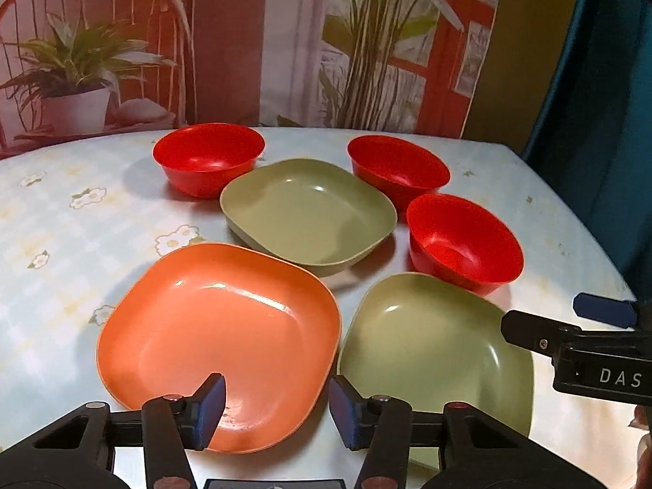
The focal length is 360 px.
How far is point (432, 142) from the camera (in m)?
0.51
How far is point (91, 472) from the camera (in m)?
0.06
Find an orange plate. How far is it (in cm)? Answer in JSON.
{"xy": [244, 314], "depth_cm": 26.1}
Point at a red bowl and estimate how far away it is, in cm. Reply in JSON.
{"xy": [199, 159], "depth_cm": 38.6}
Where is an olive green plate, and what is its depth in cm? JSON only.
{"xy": [306, 212], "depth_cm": 34.7}
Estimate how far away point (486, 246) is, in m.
0.30
